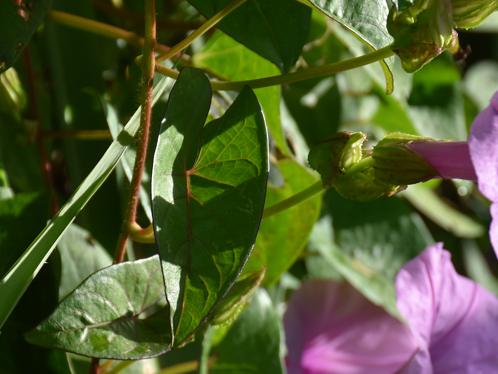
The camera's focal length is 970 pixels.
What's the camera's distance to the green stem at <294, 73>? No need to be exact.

22 cm.

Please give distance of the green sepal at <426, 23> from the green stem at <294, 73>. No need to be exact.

3 cm.

